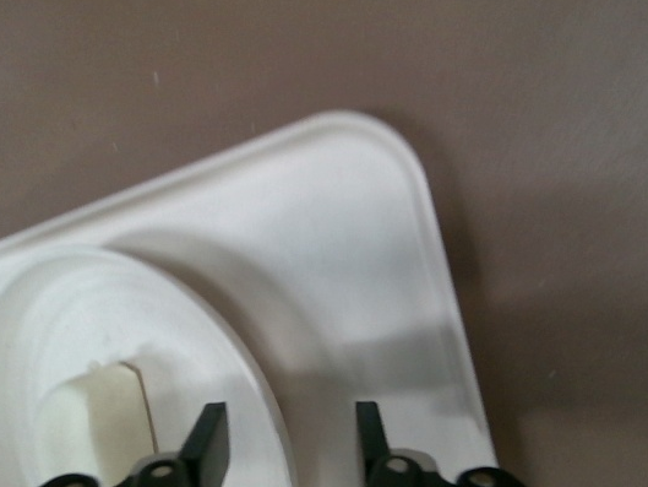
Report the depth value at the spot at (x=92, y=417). 21 cm
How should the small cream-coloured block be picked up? Gently, gripping opposite sides.
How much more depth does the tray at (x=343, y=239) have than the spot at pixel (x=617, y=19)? 4 cm
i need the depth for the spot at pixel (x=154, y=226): 22 cm
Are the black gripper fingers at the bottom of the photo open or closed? The gripper is open.
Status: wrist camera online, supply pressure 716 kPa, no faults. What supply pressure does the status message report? The supply pressure is 716 kPa.
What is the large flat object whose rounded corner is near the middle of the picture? It is a white tray with a raised rim.
